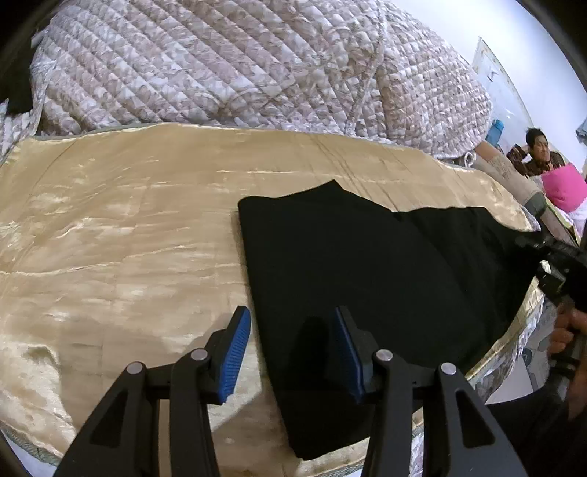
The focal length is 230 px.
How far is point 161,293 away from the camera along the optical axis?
0.133m

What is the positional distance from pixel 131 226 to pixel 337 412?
211mm

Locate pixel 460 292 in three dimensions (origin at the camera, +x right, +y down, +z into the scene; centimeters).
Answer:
(17.6, 4.2, 18.1)

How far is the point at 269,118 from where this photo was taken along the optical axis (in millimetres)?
419

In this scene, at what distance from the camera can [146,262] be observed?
5.74 inches

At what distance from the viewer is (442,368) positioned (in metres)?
0.062

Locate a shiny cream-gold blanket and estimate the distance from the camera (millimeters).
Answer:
[121,228], 160 millimeters

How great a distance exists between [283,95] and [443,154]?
60.5 centimetres

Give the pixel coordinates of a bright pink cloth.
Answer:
(565, 187)

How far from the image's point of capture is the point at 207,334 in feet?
0.404

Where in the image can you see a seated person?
(539, 154)

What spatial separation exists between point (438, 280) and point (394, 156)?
1.096 feet

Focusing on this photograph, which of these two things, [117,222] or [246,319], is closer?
[246,319]

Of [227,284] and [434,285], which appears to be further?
[434,285]

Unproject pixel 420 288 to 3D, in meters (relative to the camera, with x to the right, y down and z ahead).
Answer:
(0.116, 0.032, 0.174)

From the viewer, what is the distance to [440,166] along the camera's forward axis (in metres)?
0.464

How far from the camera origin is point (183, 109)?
0.335m

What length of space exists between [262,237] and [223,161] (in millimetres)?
154

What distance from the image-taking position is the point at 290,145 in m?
0.336

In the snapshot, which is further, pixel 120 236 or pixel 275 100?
pixel 275 100

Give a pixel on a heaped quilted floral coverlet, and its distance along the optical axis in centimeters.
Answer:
(228,62), 30.8 centimeters
